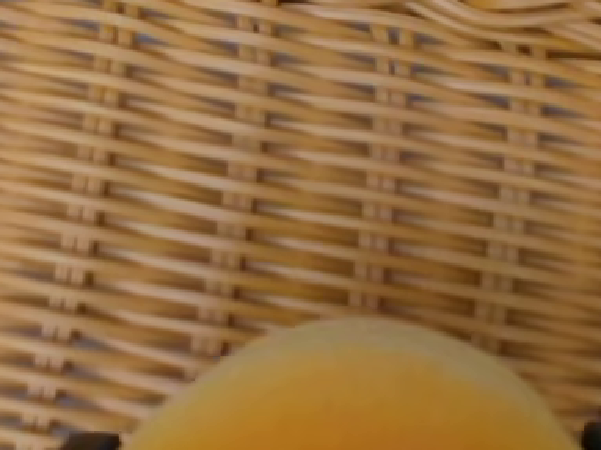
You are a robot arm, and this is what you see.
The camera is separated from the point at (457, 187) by 6.4 in.
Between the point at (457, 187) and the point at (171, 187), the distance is 1.9 in.
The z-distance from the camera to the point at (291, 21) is 6.3 in.
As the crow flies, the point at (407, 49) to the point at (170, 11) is 1.6 in.
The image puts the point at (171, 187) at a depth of 6.4 in.
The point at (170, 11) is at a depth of 6.3 in.
